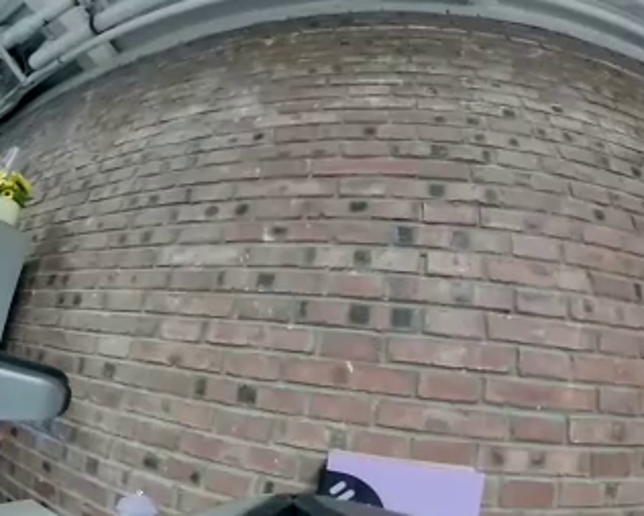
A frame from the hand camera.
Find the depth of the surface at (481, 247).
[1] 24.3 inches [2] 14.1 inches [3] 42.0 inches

[1]

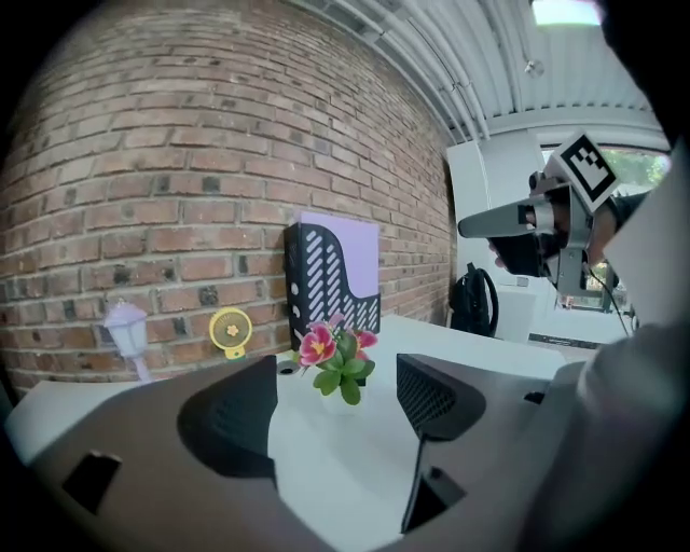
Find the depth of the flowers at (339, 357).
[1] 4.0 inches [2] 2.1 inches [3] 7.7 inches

[3]

